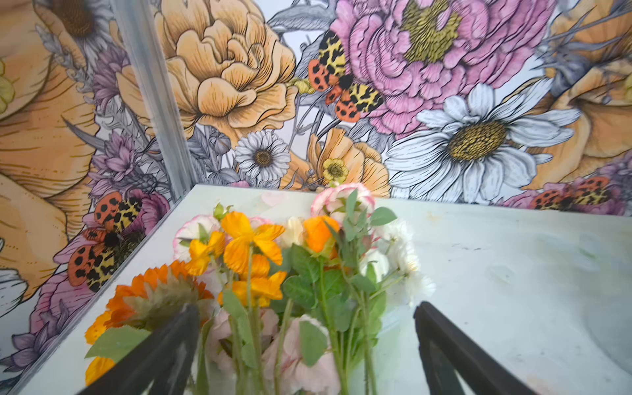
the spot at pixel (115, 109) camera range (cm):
36.4
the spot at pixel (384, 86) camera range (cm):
41.4
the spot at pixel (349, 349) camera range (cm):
23.0
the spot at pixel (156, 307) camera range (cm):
23.0
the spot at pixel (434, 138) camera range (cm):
45.5
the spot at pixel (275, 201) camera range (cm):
48.1
